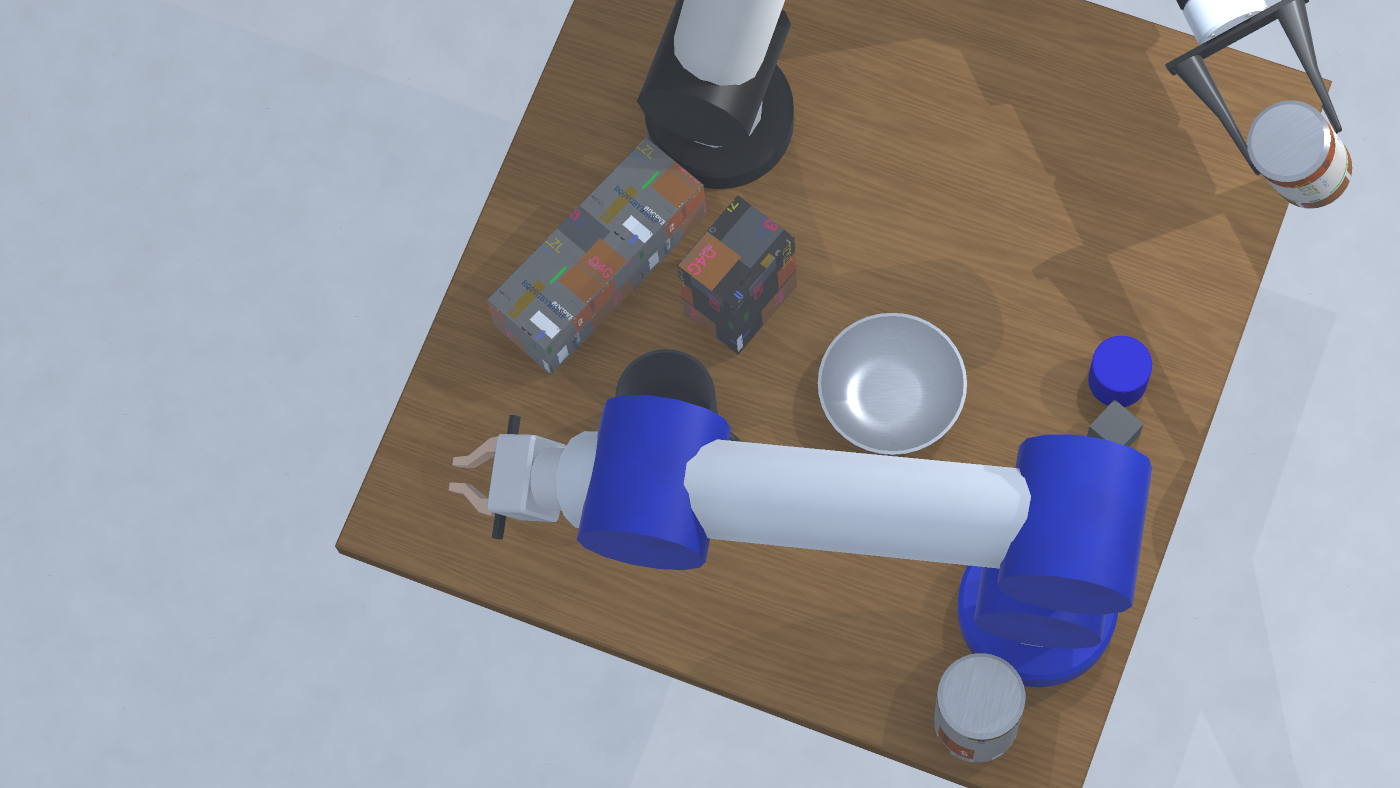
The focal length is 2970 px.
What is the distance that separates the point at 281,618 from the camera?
3.60 meters

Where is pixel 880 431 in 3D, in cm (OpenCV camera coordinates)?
(16.3, 3.4, 269.1)

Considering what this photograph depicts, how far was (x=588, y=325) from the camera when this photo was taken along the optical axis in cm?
271.3

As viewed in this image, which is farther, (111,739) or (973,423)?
(111,739)

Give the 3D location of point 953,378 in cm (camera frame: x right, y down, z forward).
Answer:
(22.9, -1.4, 268.8)

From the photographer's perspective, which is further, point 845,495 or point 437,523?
point 437,523

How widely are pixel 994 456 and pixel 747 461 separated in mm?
375

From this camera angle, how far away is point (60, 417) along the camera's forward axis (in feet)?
12.12

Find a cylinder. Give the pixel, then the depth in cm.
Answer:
(1120, 370), 265.4 cm

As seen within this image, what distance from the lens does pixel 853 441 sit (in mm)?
2657

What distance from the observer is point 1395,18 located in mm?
3776

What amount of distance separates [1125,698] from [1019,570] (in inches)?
49.46

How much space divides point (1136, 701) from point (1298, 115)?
1300 mm

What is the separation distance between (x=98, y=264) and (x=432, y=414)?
1169 millimetres

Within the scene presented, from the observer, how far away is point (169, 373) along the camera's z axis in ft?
12.15

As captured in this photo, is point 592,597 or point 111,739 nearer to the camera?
point 592,597

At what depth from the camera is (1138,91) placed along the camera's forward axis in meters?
2.79

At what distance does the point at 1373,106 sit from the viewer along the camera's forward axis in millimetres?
3740
